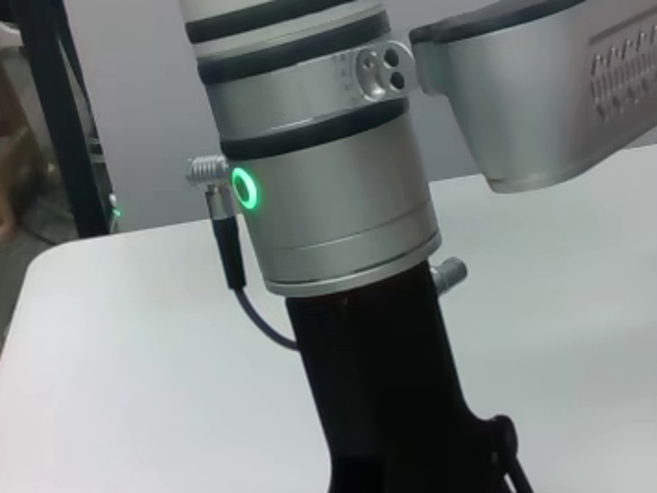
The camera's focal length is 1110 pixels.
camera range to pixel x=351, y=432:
13 inches
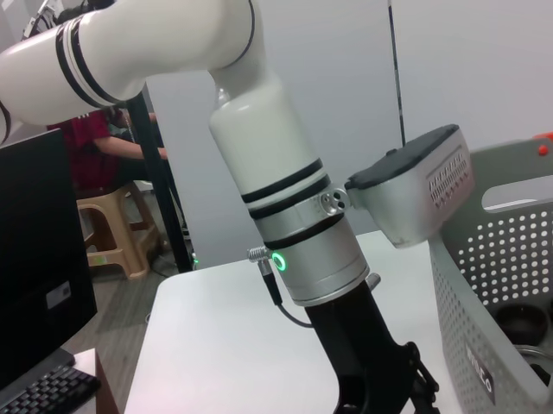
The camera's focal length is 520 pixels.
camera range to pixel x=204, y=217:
34 inches
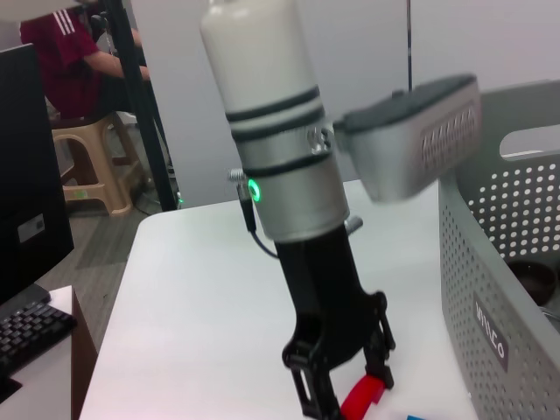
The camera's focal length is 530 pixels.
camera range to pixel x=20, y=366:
31 inches
